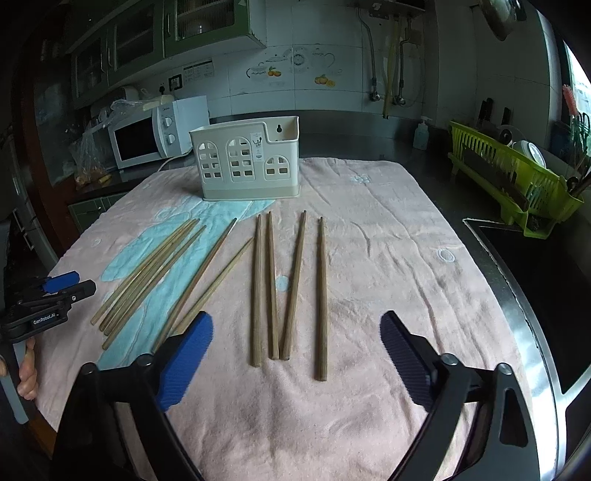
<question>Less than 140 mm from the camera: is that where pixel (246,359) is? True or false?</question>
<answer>False</answer>
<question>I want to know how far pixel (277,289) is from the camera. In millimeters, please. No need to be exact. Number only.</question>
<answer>245</answer>
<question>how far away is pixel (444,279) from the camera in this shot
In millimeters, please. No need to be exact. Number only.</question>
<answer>239</answer>
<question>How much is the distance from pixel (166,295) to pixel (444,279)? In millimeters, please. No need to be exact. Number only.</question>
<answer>343</answer>
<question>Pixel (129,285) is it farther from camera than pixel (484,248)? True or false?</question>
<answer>False</answer>
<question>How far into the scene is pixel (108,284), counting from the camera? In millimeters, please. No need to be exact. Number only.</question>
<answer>251</answer>
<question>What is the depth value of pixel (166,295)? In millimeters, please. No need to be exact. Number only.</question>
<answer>240</answer>
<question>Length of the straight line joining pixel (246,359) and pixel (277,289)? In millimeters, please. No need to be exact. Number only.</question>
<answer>87</answer>
